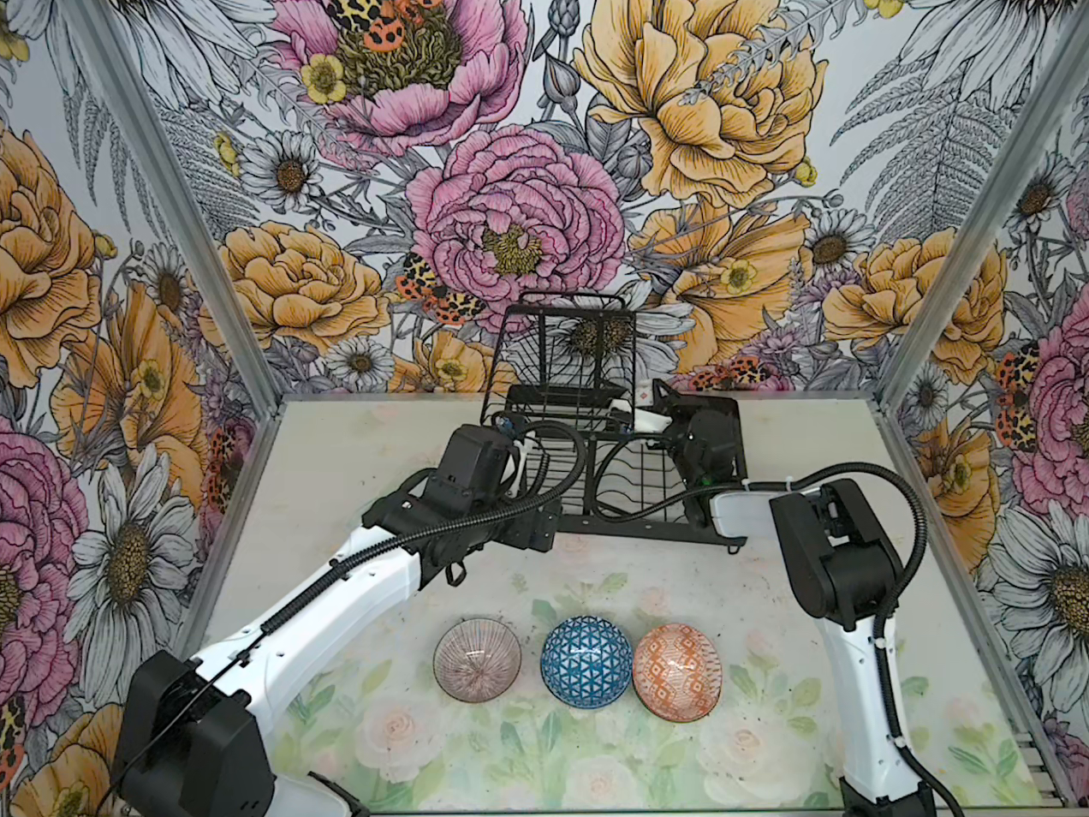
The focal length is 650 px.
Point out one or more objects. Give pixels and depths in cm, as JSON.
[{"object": "orange red patterned bowl", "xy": [676, 673], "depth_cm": 86.5}, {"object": "blue patterned bowl", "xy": [586, 659], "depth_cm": 87.4}, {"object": "pink patterned bowl", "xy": [478, 658], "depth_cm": 89.6}]
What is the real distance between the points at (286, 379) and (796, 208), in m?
0.952
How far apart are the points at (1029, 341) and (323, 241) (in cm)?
105.8
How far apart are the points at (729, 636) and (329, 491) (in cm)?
68.5
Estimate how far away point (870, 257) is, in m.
1.060
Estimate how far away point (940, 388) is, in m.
1.128
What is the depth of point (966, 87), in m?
0.863
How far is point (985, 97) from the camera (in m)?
0.872
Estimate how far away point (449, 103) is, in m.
0.876
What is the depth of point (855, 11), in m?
0.799
